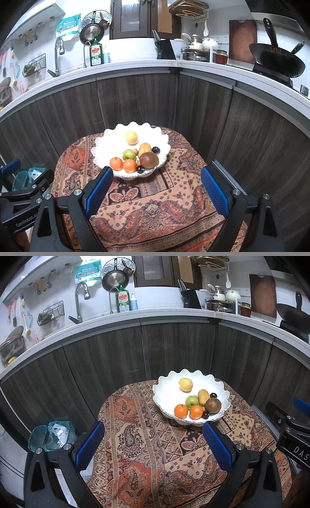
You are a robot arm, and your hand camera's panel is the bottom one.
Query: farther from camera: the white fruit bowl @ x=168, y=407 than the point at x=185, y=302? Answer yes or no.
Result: no
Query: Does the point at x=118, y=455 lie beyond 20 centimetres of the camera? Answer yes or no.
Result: yes
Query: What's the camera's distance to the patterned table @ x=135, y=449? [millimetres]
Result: 304 millimetres
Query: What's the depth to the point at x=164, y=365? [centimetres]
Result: 65.1 centimetres
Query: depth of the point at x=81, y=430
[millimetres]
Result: 763 millimetres
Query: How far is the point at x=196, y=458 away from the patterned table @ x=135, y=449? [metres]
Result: 0.173 metres
